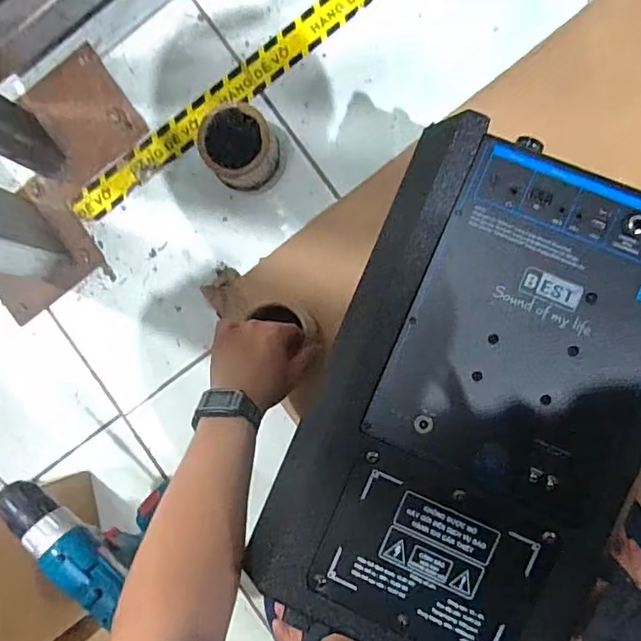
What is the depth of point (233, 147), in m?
0.609
